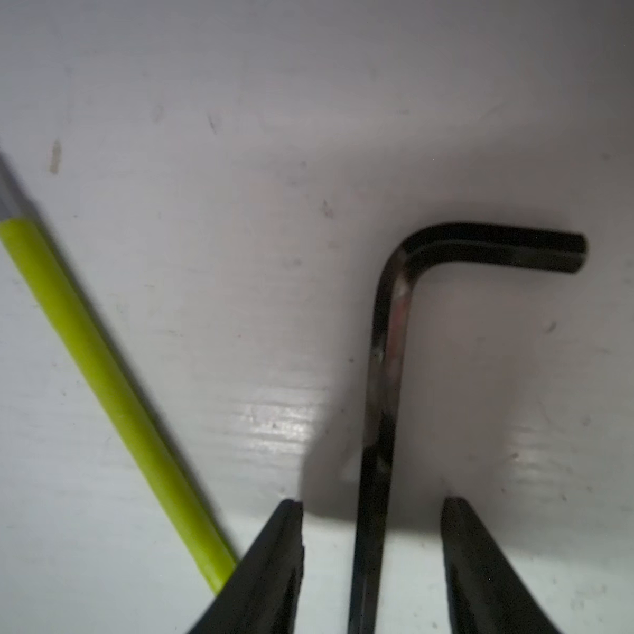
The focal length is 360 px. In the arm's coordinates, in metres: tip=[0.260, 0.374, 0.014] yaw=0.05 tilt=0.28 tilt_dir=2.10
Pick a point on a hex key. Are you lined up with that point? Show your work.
Hex key: pixel (538, 249)
Spot straight below the gripper: (371, 513)
Offset right in the image ~ 0.036 m
Offset up in the image ~ 0.066 m
Image right, in the arm's axes = (cos(yaw), sin(yaw)) = (cos(0.05), sin(0.05)) = (0.999, 0.050)
Image up, in the arm's axes = (-sin(yaw), cos(yaw)) = (-0.050, 0.999)
Move = offset right * image right + offset up * image up = 0.036 * (0.999, 0.050) + 0.066 * (-0.050, 0.999) = (0.033, 0.068) m
Target = tip + move = (0.260, 0.374) + (0.033, 0.068) = (0.293, 0.442) m
Distance to move = sqrt(0.033**2 + 0.068**2) = 0.076 m
Lined up (within 0.02 m)? 0.076 >= 0.02, so no
